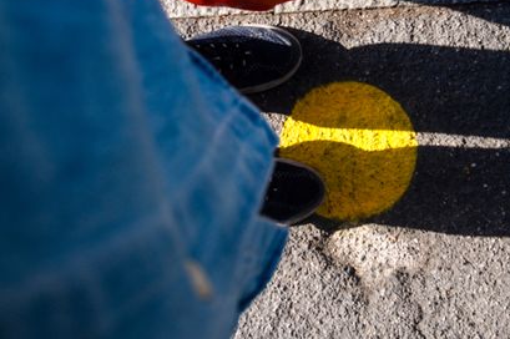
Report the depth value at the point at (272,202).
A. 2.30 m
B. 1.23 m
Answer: B
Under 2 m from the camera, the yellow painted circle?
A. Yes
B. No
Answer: A
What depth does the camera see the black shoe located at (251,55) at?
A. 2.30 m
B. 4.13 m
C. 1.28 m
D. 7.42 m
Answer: C
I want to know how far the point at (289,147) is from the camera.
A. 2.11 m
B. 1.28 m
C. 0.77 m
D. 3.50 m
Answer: B
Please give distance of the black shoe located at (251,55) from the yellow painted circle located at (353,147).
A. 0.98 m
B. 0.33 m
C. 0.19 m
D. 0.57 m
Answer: C
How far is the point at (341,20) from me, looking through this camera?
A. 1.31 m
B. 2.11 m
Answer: A
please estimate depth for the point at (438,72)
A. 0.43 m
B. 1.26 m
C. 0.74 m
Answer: B
